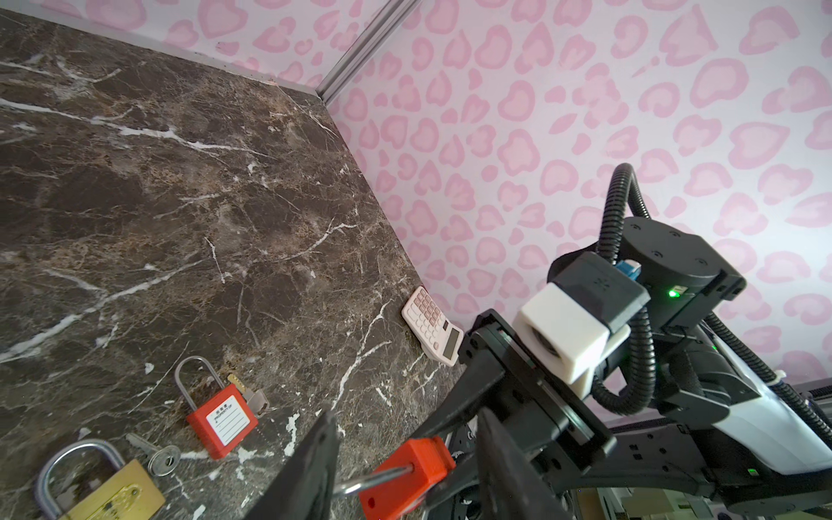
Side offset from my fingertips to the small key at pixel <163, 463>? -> 193 millimetres to the left
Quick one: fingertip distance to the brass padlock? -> approximately 245 millimetres
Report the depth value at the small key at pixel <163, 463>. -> approximately 234 millimetres
